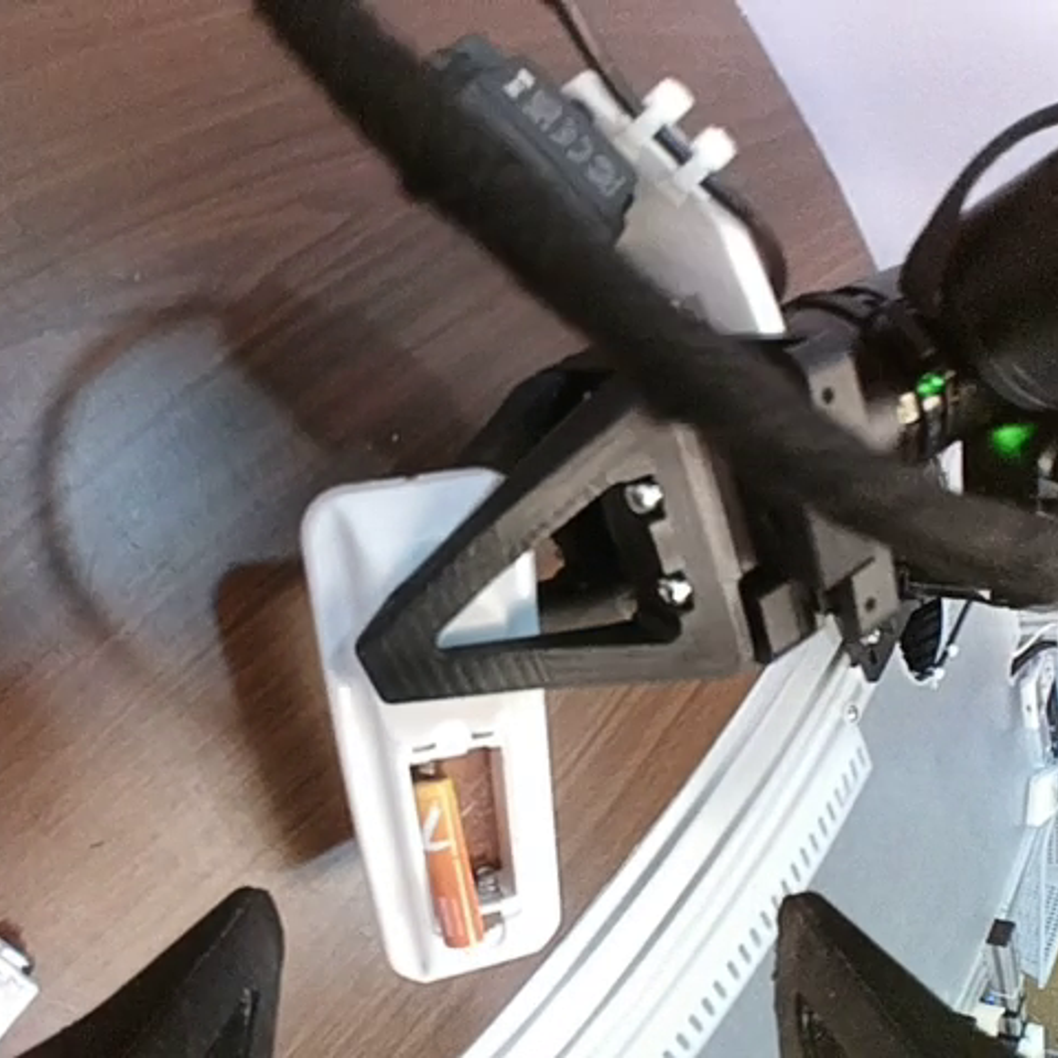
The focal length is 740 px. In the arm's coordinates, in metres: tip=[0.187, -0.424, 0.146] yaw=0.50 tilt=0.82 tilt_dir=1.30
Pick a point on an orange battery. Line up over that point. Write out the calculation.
Orange battery: pixel (439, 814)
Where the gripper would land: (246, 775)
Error right in the image: about 0.025 m
Error up in the image: about 0.001 m
Image right, in the arm's axes = (cos(yaw), sin(yaw)) = (cos(0.50), sin(0.50)) = (0.878, 0.479)
Image up, in the arm's axes = (-sin(yaw), cos(yaw)) = (-0.479, 0.878)
Move = error right * image right + error up * image up = 0.025 * (0.878, 0.479) + 0.001 * (-0.479, 0.878) = (0.021, 0.013) m
New position = tip + move = (0.187, -0.424) + (0.021, 0.013) = (0.208, -0.411) m
Distance to move = sqrt(0.021^2 + 0.013^2) = 0.025 m
Lined up before moving (within 0.02 m)? 0.025 >= 0.02, so no
